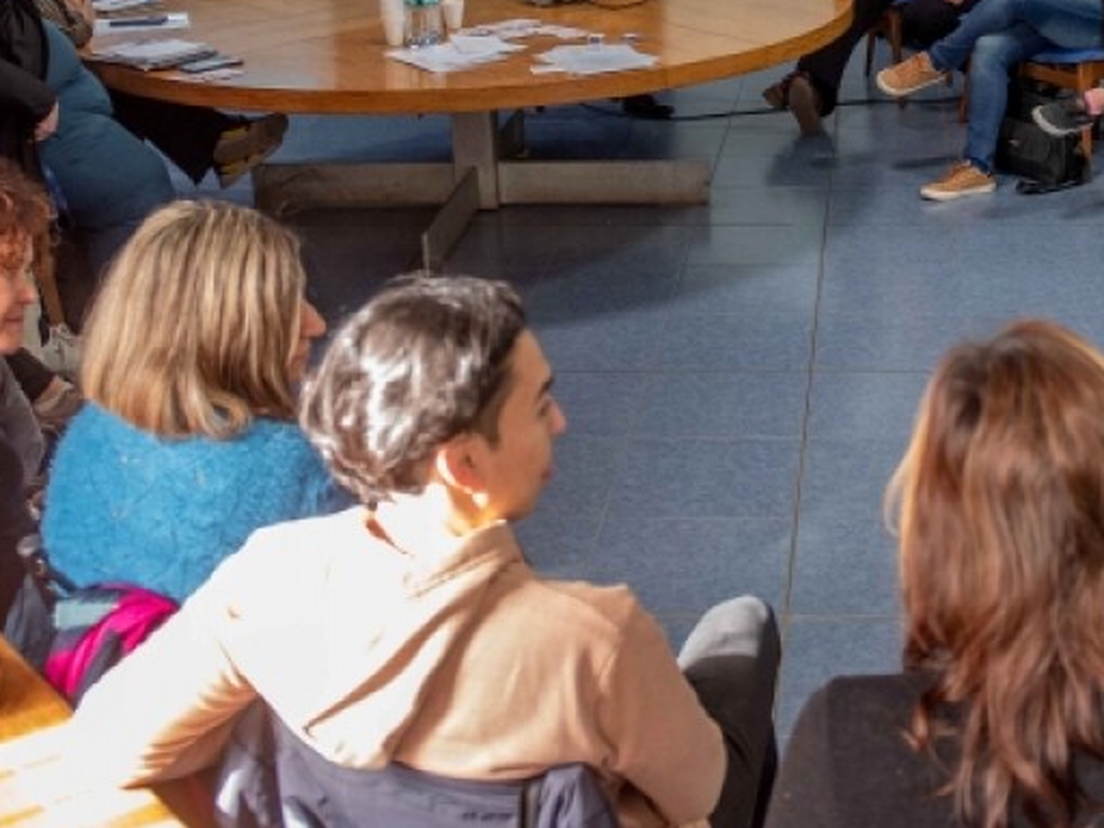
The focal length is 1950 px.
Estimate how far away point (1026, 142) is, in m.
5.82
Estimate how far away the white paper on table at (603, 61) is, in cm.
482.8
